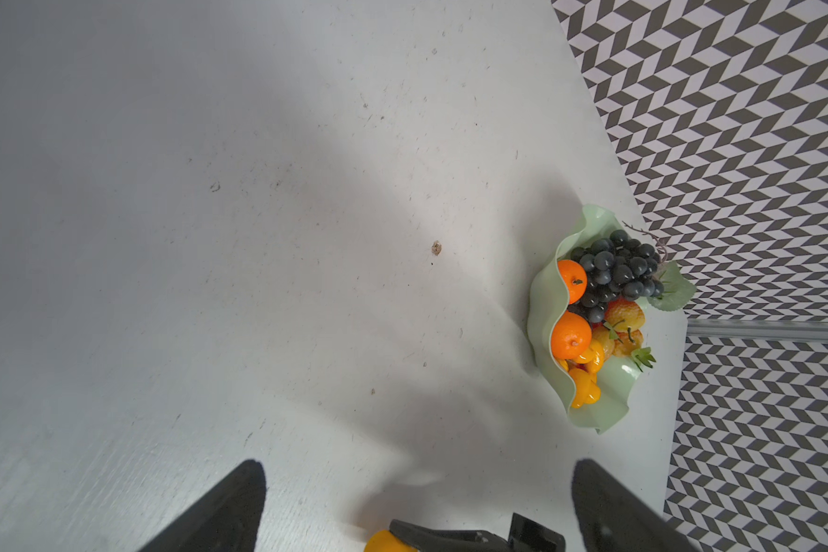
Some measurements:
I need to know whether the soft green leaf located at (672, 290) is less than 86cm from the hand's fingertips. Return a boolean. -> True
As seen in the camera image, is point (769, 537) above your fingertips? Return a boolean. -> False
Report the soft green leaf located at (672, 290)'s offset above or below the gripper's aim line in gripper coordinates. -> 7.6cm down
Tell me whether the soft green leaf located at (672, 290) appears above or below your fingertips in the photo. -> Above
